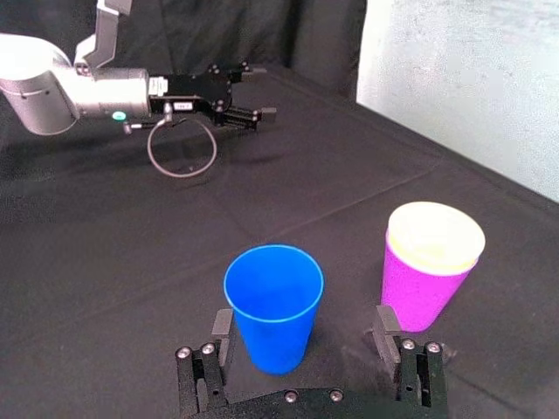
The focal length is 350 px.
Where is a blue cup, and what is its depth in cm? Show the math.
Pixel: (272, 305)
Edge pixels: (251, 361), (284, 245)
Span in the image = √((284 − 251)² + (361 − 245)²) = 121 px
True span ≈ 9.1 cm
Depth = focal length × true span / span in the image = 350 × 9.1 / 121 = 26.3 cm
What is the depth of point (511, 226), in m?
0.38
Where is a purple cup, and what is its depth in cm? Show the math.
Pixel: (427, 292)
Edge pixels: (385, 236), (458, 289)
Span in the image = √((458 − 385)² + (289 − 236)²) = 90 px
True span ≈ 6.1 cm
Depth = focal length × true span / span in the image = 350 × 6.1 / 90 = 23.7 cm
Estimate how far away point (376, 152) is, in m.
0.52
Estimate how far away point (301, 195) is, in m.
0.43
